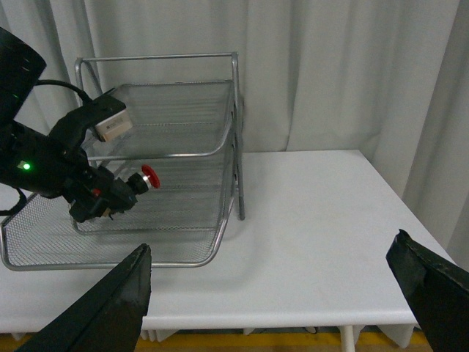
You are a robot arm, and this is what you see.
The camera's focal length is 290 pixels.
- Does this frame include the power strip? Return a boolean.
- false
- How far does the hand need to go straight ahead to be even with the button?
- 0.264 m along the approach axis.
